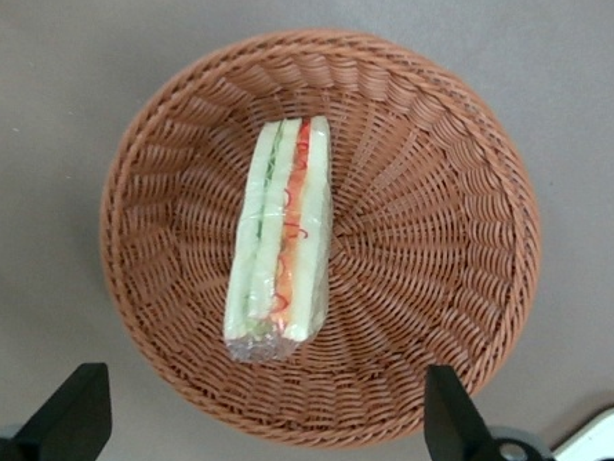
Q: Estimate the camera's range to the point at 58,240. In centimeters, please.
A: 43.5
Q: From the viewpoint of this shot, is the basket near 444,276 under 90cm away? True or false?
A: true
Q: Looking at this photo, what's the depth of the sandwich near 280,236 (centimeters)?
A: 31.1
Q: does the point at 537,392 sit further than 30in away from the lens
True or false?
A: false
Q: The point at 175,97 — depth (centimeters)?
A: 33.2
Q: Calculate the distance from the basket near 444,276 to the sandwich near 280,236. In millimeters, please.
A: 143
